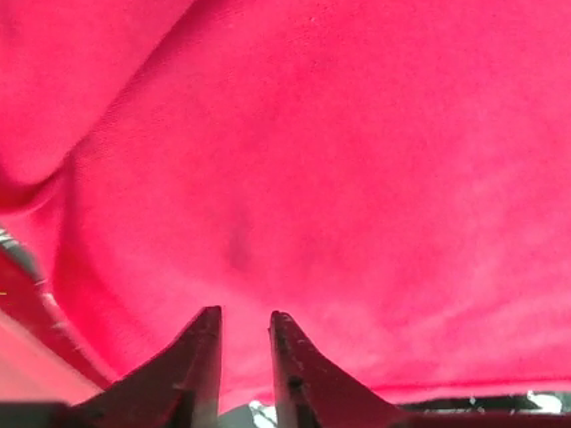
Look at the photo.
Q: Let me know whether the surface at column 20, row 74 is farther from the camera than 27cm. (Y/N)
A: N
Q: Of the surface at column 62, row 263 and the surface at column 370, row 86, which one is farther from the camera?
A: surface at column 62, row 263
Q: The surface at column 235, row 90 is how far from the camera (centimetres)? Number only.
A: 11.7
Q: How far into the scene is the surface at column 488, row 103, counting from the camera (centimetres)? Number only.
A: 10.7
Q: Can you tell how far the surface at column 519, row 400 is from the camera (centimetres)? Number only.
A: 17.0
